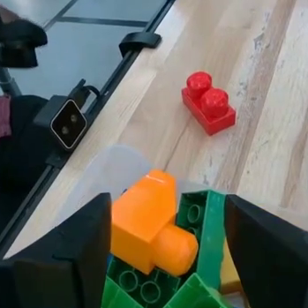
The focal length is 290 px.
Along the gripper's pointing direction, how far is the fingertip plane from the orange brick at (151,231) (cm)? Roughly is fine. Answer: 5 centimeters
